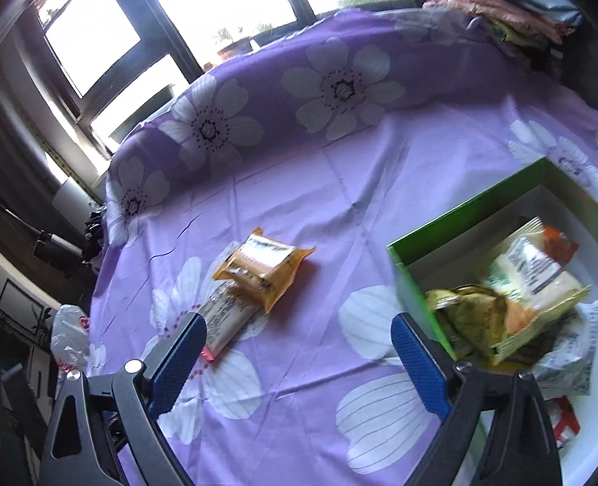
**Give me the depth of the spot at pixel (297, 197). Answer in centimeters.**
33.3

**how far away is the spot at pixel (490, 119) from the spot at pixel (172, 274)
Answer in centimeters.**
58.7

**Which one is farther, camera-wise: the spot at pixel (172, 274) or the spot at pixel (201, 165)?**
spot at pixel (201, 165)

